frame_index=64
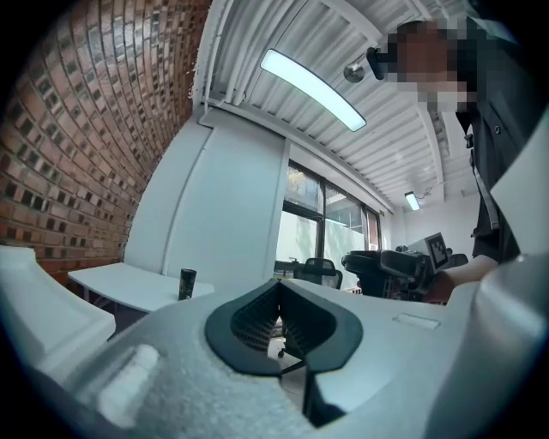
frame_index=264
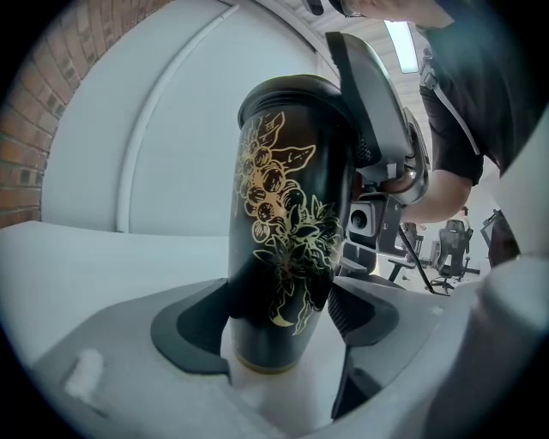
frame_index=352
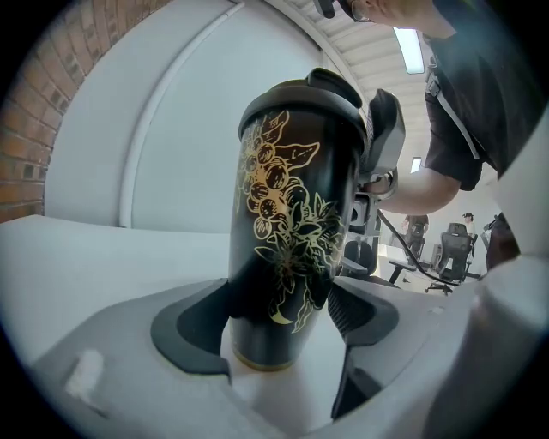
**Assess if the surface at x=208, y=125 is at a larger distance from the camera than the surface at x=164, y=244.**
yes

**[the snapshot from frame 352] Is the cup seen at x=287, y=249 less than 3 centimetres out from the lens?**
no

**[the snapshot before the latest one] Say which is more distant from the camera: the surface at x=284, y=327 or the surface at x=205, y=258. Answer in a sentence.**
The surface at x=205, y=258 is further away.

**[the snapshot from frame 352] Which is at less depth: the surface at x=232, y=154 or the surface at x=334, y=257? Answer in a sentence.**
The surface at x=334, y=257 is in front.

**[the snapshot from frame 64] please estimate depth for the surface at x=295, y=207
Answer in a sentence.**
It's roughly 189 centimetres from the lens.

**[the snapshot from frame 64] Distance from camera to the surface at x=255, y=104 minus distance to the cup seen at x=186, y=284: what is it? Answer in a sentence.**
The surface at x=255, y=104 is 91 centimetres farther back.

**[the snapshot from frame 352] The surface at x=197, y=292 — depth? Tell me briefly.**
7 centimetres.

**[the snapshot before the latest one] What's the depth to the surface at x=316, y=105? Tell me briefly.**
Depth: 6 centimetres.

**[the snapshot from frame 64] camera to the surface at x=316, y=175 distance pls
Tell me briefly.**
Roughly 231 centimetres from the viewpoint.

